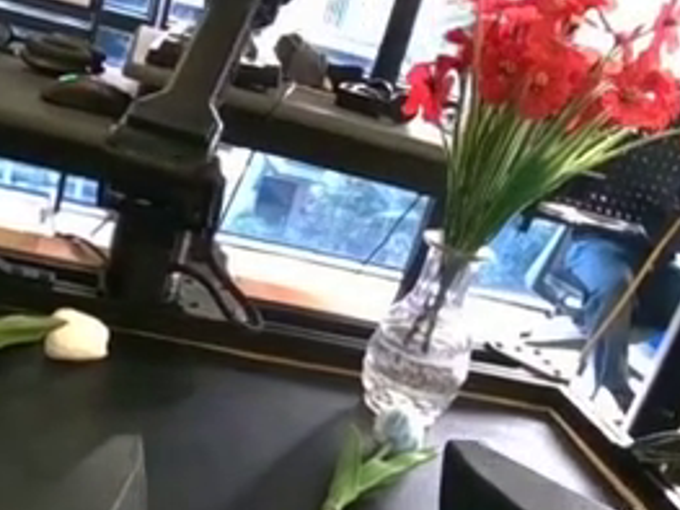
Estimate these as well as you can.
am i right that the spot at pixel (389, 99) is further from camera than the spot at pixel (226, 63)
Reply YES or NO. YES
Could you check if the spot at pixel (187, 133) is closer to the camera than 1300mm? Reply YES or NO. YES
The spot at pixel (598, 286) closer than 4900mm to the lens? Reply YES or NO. YES
